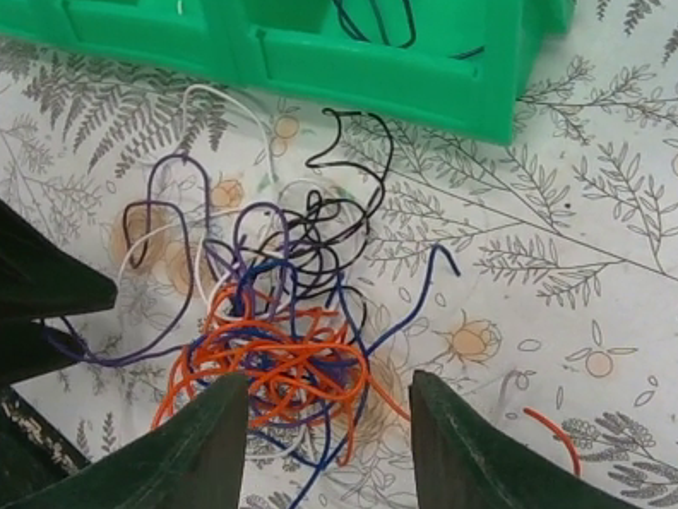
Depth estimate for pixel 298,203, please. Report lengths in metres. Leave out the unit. 0.310
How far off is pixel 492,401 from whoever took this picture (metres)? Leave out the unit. 0.256
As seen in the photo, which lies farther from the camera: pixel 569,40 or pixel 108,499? pixel 569,40
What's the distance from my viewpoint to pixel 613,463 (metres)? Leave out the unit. 0.233
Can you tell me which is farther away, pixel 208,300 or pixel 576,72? pixel 208,300
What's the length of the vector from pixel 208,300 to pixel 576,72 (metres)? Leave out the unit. 0.188
